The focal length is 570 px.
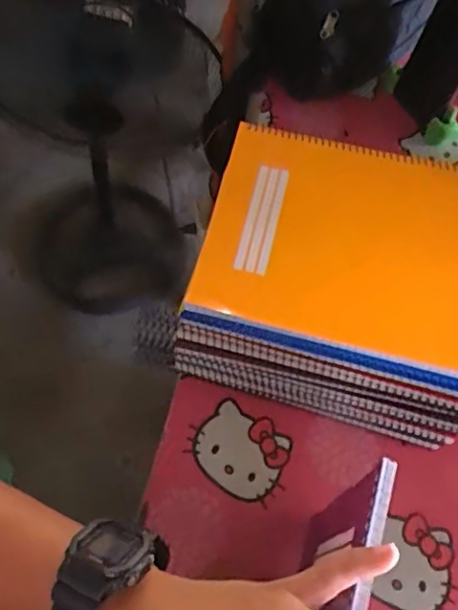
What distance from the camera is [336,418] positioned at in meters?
0.52

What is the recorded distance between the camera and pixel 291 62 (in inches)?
26.66

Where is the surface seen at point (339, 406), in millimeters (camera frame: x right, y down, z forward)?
(95, 87, 496)

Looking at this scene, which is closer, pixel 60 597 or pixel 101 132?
pixel 60 597

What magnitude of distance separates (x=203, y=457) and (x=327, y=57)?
1.512 feet

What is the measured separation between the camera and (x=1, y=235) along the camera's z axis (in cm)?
167.6

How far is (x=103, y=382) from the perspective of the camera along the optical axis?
4.839 feet

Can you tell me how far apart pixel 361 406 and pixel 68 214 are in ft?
4.34

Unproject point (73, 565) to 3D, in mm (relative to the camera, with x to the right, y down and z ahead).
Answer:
(-76, 126, 278)

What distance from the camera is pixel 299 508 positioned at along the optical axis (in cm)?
48.3

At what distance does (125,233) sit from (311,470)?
978mm

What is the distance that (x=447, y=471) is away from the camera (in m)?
0.51

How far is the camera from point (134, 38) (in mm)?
908

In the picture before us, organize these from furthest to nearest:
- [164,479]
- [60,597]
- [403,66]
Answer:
[403,66] → [164,479] → [60,597]

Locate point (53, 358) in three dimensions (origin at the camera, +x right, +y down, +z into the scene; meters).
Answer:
(-0.463, 0.140, 1.486)

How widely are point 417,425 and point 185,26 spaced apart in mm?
694

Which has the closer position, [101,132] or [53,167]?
[101,132]

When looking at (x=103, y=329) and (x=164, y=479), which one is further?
(x=103, y=329)

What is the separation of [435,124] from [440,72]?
86mm

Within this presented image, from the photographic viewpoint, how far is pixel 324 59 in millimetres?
648

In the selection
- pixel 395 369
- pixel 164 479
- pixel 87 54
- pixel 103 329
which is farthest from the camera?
pixel 103 329

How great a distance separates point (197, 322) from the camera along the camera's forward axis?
447 millimetres

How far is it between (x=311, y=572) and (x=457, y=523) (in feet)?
0.86
